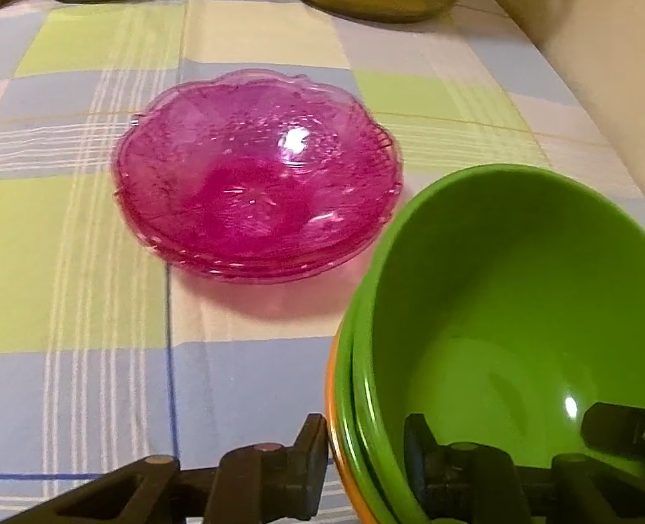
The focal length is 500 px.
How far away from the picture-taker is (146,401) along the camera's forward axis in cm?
26.1

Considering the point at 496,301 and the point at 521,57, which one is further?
the point at 521,57

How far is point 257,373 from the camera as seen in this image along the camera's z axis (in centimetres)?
28.1

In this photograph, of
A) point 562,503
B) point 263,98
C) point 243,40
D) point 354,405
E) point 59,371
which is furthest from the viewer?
point 243,40

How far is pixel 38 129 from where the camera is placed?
1.223ft

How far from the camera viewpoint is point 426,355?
187 millimetres

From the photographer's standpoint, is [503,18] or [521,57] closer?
[521,57]

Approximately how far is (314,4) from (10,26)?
1.244ft

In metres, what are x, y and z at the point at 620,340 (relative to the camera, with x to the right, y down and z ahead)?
(0.124, 0.031, 0.179)

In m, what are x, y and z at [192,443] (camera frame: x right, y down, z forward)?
(-0.072, 0.097, 0.251)

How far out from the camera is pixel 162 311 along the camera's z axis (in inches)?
11.64

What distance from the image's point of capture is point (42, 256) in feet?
0.994

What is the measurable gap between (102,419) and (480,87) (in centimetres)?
48.4

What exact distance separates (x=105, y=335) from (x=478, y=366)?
0.703 feet

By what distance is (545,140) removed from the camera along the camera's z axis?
1.556ft

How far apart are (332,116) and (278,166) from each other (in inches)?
2.16

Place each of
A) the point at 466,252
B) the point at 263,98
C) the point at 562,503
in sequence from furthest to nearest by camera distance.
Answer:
1. the point at 263,98
2. the point at 466,252
3. the point at 562,503

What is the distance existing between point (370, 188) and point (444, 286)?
15.6cm

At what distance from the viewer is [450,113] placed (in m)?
0.468

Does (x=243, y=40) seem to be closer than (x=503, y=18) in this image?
Yes

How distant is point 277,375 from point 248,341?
0.027 meters

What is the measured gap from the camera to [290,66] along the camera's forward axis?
469mm

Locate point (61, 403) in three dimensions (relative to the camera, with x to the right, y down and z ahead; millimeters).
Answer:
(-152, 77, 249)
